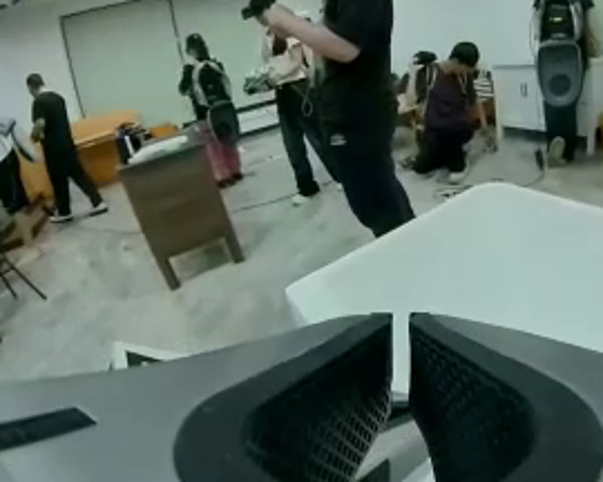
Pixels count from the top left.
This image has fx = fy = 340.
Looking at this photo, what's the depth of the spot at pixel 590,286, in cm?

The depth is 71.3 centimeters.

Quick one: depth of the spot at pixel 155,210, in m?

Somewhere near 1.807 meters.

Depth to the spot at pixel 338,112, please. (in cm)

It's about 103.9 centimeters away.

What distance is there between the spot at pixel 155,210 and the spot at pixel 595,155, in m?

Around 2.989 meters, point to point.

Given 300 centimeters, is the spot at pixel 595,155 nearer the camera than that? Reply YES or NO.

YES

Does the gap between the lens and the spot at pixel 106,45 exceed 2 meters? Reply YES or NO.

YES

